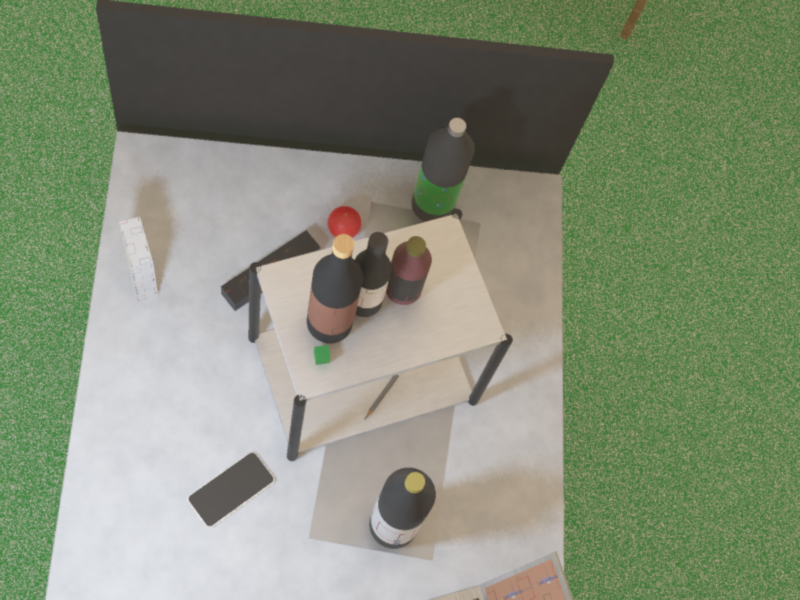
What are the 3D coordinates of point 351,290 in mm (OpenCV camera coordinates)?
(-72, -14, 1868)

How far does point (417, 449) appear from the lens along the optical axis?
7.651 ft

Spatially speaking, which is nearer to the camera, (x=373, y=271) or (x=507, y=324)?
(x=373, y=271)

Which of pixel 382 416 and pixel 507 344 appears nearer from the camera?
pixel 507 344

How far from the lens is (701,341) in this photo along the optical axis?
3353 mm

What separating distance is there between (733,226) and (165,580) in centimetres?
199.4

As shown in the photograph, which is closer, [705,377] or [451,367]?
[451,367]

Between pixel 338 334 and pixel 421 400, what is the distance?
39.4cm

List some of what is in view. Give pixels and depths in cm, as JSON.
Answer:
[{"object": "phone", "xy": [230, 489], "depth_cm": 225.6}]

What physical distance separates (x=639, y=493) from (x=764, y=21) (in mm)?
1541

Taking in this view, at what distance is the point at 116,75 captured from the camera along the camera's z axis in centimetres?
239.6

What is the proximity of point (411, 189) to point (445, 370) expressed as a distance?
15.56 inches

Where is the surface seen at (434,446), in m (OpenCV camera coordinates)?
(0.064, 0.272, 2.338)

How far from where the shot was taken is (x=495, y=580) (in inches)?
87.11

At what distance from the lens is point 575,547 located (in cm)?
309.8

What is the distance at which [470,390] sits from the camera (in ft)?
7.787

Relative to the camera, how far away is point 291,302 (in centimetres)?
206.1

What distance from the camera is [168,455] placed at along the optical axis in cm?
227.5
